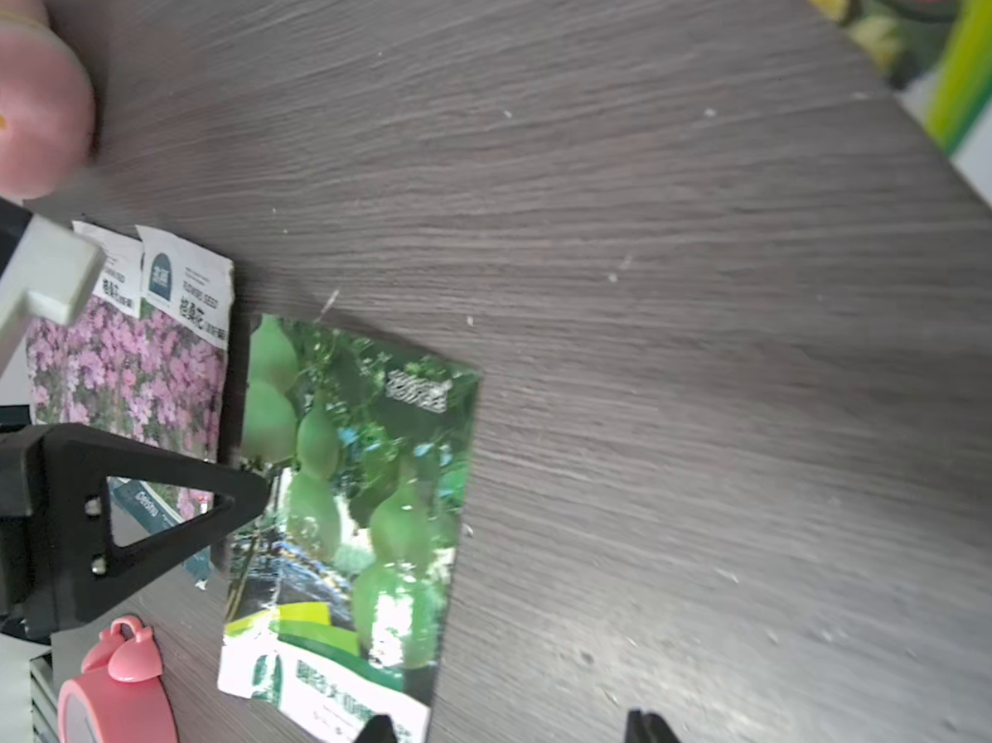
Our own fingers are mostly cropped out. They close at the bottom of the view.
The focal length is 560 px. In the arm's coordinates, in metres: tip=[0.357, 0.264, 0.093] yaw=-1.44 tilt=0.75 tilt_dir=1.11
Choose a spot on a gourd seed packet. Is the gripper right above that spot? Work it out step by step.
Gourd seed packet: pixel (355, 411)
Going straight down, the gripper lands at: (694, 602)
Error right in the picture ≈ -0.142 m
Error up in the picture ≈ 0.045 m
Picture right, in the arm's axes = (cos(yaw), sin(yaw)) = (cos(-1.44), sin(-1.44)) = (0.130, -0.991)
Picture up, in the arm's axes = (-sin(yaw), cos(yaw)) = (0.991, 0.130)
Move = error right × picture right + error up × picture up = -0.142 × (0.130, -0.991) + 0.045 × (0.991, 0.130) = (0.026, 0.147) m
New position = tip + move = (0.357, 0.264) + (0.026, 0.147) = (0.383, 0.411) m
Distance to move = √(0.026² + 0.147²) = 0.149 m
Lined up (within 0.02 m)? 0.149 ≥ 0.02, so no
